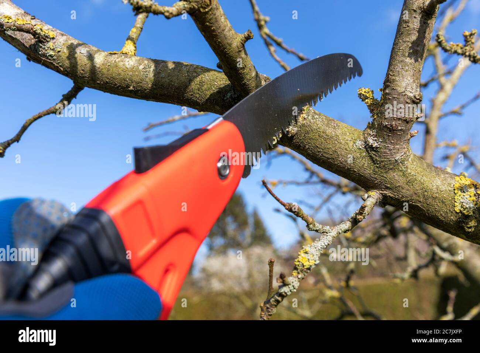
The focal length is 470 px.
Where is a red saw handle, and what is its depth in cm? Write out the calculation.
Location: (173, 208)
Edges: (133, 273), (225, 122)
Size in pixels = √((225 - 133)² + (273 - 122)²) = 177 px
True size ≈ 12.2 cm
Distance from the camera = focal length · true size / size in pixels = 470 · 12.2 / 177 = 32.4 cm
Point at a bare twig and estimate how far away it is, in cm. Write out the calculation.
Location: (315, 247)
Edges: (260, 318), (372, 191)
Size in pixels = √((372 - 260)² + (318 - 191)²) = 169 px
True size ≈ 13.1 cm
Distance from the camera = focal length · true size / size in pixels = 470 · 13.1 / 169 = 36.4 cm
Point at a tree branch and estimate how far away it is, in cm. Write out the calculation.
Location: (133, 36)
Edges: (124, 53), (145, 13)
Size in pixels = √((145 - 124)² + (53 - 13)²) = 45 px
True size ≈ 4.7 cm
Distance from the camera = focal length · true size / size in pixels = 470 · 4.7 / 45 = 49.1 cm
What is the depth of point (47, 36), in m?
0.44
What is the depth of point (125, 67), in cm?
42.9
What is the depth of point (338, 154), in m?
0.41
